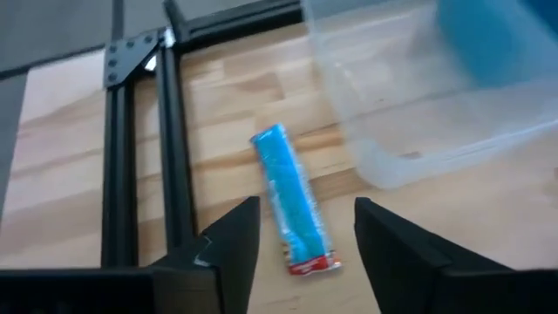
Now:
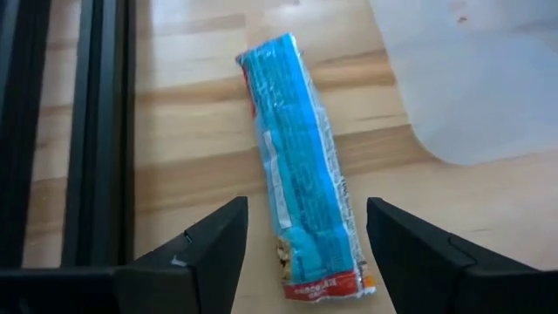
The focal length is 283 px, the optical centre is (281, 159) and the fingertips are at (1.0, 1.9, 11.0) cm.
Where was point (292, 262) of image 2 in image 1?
[290, 252]
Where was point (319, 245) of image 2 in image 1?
[305, 241]
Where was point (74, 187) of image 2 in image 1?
[169, 223]
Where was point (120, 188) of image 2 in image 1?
[191, 221]
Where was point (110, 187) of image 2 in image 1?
[187, 221]
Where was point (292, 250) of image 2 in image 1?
[290, 245]
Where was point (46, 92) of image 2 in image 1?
[140, 169]
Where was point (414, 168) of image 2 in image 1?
[360, 193]
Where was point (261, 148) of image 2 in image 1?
[268, 191]
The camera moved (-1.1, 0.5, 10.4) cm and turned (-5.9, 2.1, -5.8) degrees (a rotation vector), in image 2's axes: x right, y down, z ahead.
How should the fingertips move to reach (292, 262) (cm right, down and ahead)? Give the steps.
Same point in image 1: (290, 252)
Lens distortion: too large to triangulate
Depth ≈ 11.8 cm
Right of the camera = (x − centre x) × depth / focal length = (292 − 281) × 11.8 / 283 = 0.5 cm
Down from the camera = (y − centre y) × depth / focal length = (262 − 159) × 11.8 / 283 = 4.3 cm
Offset = (right, down, depth) − fingertips = (0.5, 4.3, 11.8) − (1.0, 1.9, 11.0) = (-0.5, 2.4, 0.8) cm
Would the fingertips close on that exact spot? no
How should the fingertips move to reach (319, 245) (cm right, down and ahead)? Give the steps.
Same point in image 1: (305, 241)
Lens distortion: small
With the camera's turn undone = (305, 241) rotated by (5.9, -2.1, 5.8) degrees = (287, 212)
Disparity in y = 212 − 245 = -33 px
Pixels from centre = 212 − 159 = 53 px
Depth = (focal length × move down − pixels from centre × move ahead) / disparity = (283 × 0.5 − 53 × 10.4) / (-33) = (141.5 − 551.2) / (-33) = -409.7 / (-33) = 12.4 cm
Right of the camera = (x − centre x) × depth / focal length = (319 − 281) × 12.4 / 283 = 1.7 cm
Down from the camera = (y − centre y) × depth / focal length = (245 − 159) × 12.4 / 283 = 3.8 cm
Offset = (right, down, depth) − fingertips = (1.7, 3.8, 12.4) − (1.0, 1.9, 11.0) = (0.7, 1.9, 1.4) cm
Would the fingertips close on that exact spot? no
